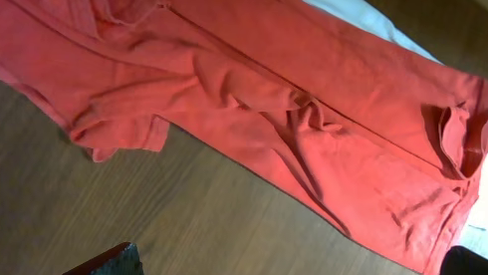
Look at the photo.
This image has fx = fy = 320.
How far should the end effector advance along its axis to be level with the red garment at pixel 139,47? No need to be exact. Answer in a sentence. Looking down the gripper's axis, the fingertips are behind the red garment at pixel 139,47 by 21 cm.
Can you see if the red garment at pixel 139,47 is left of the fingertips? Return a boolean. true
